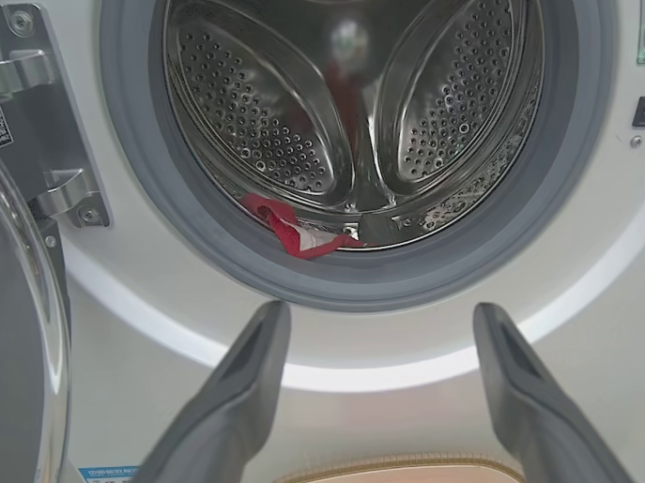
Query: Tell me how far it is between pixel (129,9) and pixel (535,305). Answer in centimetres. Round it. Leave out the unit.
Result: 35
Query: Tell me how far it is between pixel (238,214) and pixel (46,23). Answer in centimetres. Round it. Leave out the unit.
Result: 15
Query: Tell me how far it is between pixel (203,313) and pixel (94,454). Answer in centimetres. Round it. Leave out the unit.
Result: 22
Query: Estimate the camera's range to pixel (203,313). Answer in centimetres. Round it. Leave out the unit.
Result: 37
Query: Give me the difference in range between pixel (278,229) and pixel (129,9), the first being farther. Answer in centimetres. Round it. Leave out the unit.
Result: 9
